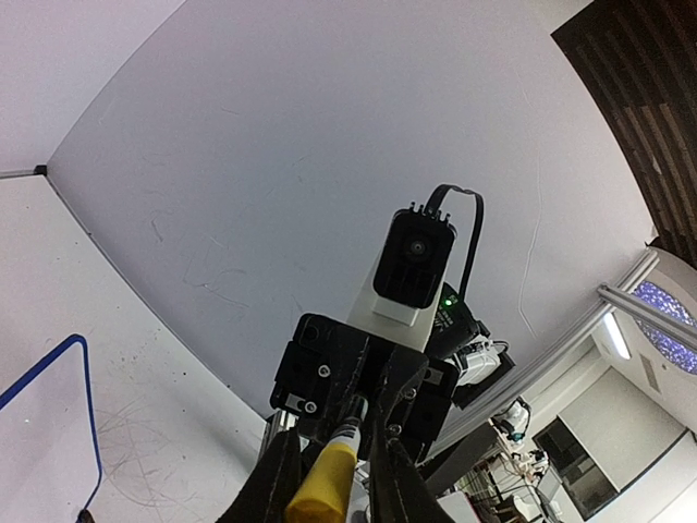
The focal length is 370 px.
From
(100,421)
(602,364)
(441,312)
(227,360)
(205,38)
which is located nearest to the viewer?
(441,312)

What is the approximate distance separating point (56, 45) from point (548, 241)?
953 mm

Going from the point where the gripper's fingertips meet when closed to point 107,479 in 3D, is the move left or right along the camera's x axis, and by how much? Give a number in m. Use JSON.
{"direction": "left", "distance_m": 0.285}

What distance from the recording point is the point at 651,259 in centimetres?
65.8

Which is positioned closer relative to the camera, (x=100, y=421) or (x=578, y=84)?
(x=100, y=421)

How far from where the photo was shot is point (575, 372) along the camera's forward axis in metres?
4.873

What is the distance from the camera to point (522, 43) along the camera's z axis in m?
0.578

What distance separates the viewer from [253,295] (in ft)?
2.266

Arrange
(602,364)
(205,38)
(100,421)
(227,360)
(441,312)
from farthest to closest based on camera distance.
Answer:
1. (602,364)
2. (227,360)
3. (205,38)
4. (100,421)
5. (441,312)

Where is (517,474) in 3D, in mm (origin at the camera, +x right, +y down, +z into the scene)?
(1396, 1713, 2323)

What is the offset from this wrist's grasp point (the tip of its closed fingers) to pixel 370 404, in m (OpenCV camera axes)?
(0.013, 0.013, 0.059)

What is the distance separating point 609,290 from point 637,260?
0.408 ft

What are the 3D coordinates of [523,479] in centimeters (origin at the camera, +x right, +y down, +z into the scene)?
(145.9, 178.0, 232.2)

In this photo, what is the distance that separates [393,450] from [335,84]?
633mm

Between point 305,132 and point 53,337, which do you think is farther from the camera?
point 305,132

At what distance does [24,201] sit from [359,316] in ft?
2.163

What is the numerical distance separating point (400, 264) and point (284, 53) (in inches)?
21.78

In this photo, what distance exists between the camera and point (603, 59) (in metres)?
1.540

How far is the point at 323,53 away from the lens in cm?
59.5

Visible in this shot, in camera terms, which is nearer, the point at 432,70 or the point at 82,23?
the point at 82,23

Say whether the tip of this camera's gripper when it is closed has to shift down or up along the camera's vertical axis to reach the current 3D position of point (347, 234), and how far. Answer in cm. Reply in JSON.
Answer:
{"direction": "up", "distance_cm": 8.8}

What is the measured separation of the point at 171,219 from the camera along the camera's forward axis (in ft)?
2.152

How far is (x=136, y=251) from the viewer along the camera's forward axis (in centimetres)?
66.2

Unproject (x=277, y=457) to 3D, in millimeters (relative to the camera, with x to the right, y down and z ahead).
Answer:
(-14, 47, 77)

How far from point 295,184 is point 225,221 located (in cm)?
14.7

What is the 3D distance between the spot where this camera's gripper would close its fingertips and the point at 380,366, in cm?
8.8

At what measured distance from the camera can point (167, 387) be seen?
55.2 centimetres
